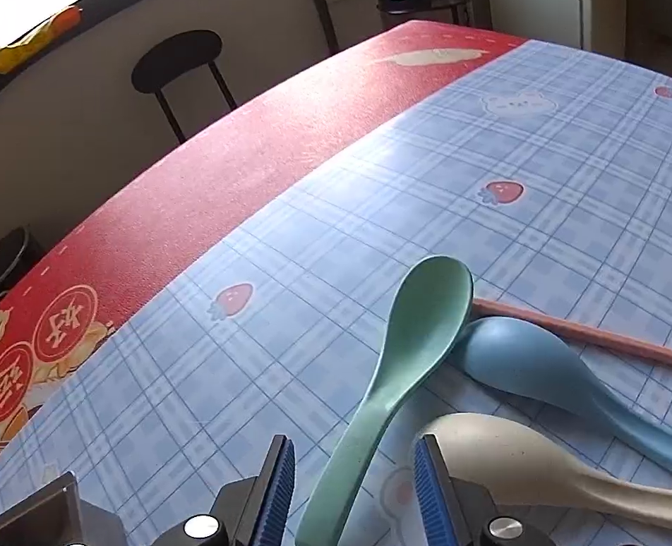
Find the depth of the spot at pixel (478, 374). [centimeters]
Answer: The camera is 17.2 centimeters from the spot at pixel (478, 374).
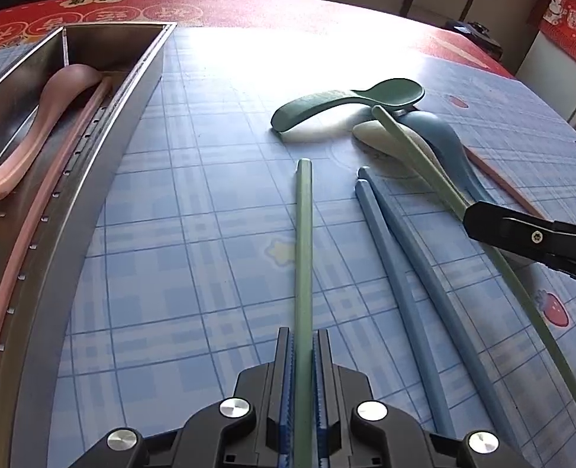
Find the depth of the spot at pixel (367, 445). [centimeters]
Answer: The camera is 7.1 centimeters from the spot at pixel (367, 445).
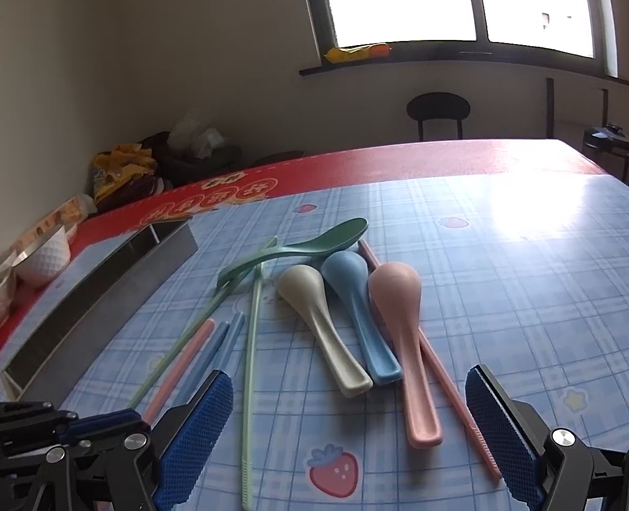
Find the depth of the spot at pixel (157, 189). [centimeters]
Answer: The camera is 95.6 centimeters from the spot at pixel (157, 189).
